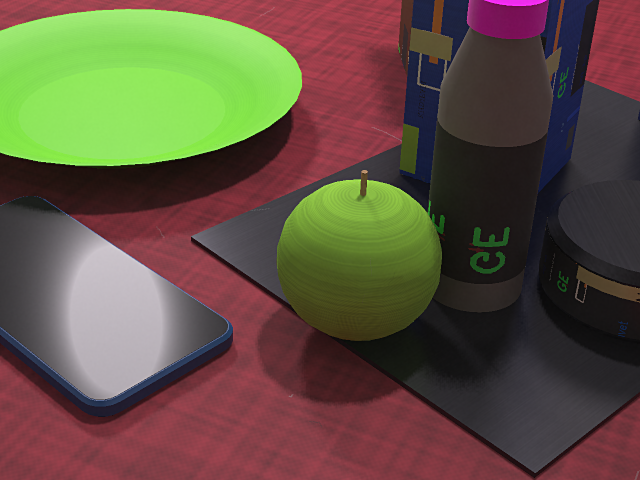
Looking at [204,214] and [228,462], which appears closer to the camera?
[228,462]

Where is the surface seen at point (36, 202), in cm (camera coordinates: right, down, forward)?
(-13.6, -1.8, 51.8)

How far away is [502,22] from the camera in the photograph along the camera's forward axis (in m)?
0.40

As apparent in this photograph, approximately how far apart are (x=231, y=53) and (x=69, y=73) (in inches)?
3.86

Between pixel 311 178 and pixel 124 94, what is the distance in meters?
0.14

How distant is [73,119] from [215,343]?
22.0cm

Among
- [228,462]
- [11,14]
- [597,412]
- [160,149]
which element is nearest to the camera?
[228,462]

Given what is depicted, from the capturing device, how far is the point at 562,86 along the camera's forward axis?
1.728ft

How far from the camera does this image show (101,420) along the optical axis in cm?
40.5

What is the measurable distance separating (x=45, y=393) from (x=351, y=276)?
0.13 metres

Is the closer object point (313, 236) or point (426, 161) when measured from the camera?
point (313, 236)

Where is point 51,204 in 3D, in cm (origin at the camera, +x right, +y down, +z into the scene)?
(-12.9, -1.7, 51.7)

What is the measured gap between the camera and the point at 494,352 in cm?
44.3

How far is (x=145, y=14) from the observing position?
0.68 meters

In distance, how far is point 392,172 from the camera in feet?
1.85

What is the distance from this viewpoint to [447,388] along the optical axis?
42.3cm

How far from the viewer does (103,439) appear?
39.7cm
